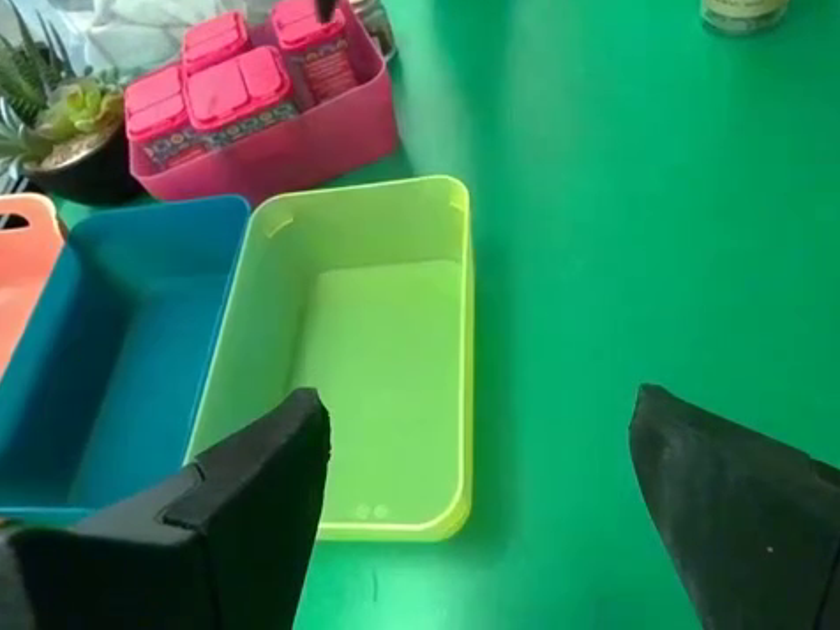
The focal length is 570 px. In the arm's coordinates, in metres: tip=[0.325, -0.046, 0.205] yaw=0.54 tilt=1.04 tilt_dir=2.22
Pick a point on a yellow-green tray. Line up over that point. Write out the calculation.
Yellow-green tray: pixel (367, 375)
Going straight down, the gripper lands at: (534, 626)
Offset right in the image ≈ -0.083 m
Offset up in the image ≈ 0.140 m
Image right, in the arm's axes = (cos(yaw), sin(yaw)) = (cos(0.54), sin(0.54)) = (0.858, 0.514)
Image up, in the arm's axes = (-sin(yaw), cos(yaw)) = (-0.514, 0.858)
Move = offset right * image right + offset up * image up = -0.083 * (0.858, 0.514) + 0.140 * (-0.514, 0.858) = (-0.143, 0.077) m
Target = tip + move = (0.325, -0.046) + (-0.143, 0.077) = (0.182, 0.031) m
Length of the move = sqrt((-0.143)^2 + 0.077^2) = 0.162 m
Lined up before the move (within 0.02 m)? 0.162 >= 0.02, so no
